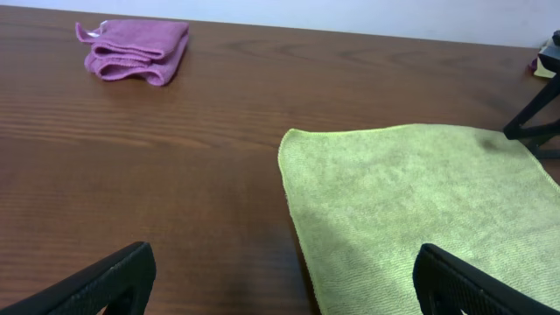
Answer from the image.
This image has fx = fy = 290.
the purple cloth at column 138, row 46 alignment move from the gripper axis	left by 18.6 cm, then up by 4.1 cm
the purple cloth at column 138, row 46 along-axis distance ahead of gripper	32.1 cm
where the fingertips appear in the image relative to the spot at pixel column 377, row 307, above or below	above
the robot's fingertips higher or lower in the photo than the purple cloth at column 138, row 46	lower
